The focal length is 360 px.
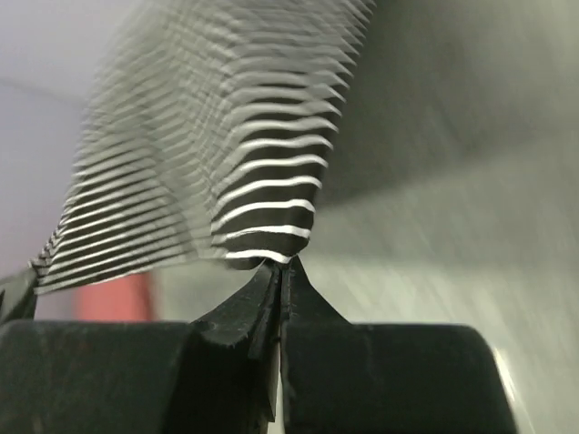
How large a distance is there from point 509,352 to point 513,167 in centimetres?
13.2

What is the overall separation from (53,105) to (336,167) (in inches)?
28.91

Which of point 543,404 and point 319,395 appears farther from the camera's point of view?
point 543,404

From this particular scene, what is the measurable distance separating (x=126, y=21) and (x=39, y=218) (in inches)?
17.75

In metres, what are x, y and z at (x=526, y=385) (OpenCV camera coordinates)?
(0.163, 0.116, 0.240)

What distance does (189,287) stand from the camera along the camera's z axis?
538 millimetres

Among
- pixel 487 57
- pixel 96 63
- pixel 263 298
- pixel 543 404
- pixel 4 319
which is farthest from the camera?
pixel 96 63

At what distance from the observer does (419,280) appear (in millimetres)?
297

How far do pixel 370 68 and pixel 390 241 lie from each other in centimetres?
16.6

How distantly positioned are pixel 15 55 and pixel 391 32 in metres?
0.67

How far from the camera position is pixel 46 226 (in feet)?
2.47

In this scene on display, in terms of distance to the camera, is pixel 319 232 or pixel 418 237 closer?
pixel 418 237

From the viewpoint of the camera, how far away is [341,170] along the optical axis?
35.7 cm

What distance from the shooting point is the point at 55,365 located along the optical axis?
0.03 meters

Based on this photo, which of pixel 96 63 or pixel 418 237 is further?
pixel 96 63

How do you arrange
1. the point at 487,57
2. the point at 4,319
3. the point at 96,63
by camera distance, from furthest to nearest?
1. the point at 96,63
2. the point at 4,319
3. the point at 487,57

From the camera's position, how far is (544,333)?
0.23 m

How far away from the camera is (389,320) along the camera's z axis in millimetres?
314

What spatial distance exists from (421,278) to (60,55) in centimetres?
70.6

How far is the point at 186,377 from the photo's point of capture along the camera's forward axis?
0.117 feet

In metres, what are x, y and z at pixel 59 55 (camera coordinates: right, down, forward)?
(-0.409, -0.287, 0.636)

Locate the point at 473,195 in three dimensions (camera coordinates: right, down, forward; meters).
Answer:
(0.141, -0.017, 0.270)

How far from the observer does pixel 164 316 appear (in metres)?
0.59
